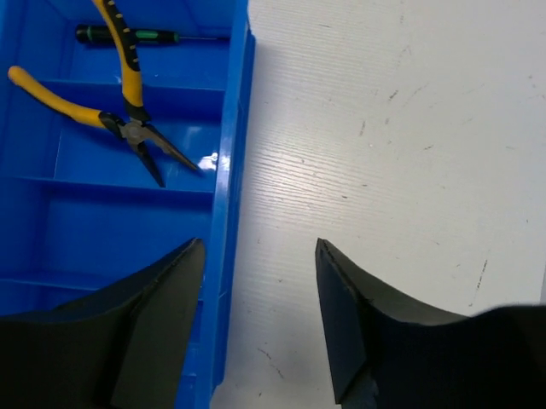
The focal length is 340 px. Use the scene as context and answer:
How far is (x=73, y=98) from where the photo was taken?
0.30m

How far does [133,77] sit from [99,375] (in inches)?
9.78

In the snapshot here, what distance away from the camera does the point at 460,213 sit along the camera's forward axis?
0.31 m

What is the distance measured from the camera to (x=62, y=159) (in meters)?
0.32

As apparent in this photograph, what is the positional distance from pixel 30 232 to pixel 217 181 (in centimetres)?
19.4

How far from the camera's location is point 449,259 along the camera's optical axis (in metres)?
0.31

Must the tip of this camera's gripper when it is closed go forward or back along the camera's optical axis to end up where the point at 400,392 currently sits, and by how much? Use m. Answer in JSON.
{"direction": "back", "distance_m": 0.089}

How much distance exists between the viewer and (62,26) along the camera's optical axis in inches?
12.52

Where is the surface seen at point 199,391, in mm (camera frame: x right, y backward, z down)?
(-50, -224, 123)

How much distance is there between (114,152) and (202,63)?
123 millimetres

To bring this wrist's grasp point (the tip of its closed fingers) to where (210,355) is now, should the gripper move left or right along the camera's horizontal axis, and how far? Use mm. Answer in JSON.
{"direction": "left", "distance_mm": 37}

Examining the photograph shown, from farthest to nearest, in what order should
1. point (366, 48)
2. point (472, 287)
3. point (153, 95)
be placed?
point (366, 48)
point (472, 287)
point (153, 95)

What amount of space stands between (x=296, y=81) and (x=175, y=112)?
0.12 m

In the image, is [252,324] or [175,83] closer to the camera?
[252,324]

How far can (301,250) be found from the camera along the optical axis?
1.024 ft

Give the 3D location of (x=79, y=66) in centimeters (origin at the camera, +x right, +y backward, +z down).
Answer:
(-19.6, -33.5, -14.5)

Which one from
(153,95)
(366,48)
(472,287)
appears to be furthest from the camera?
(366,48)

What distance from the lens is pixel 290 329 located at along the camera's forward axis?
1.004ft

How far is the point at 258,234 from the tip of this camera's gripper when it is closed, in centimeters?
16.6

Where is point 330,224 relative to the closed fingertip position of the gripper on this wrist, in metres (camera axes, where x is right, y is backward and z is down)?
(0.060, -0.164, -0.003)

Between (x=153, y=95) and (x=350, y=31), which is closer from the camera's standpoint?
(x=153, y=95)

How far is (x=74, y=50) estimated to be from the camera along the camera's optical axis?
0.34m

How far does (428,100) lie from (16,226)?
1.279ft

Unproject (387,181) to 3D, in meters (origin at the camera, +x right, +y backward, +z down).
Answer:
(0.108, -0.315, -0.026)

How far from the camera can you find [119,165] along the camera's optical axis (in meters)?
0.32

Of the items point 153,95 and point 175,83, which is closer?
point 153,95
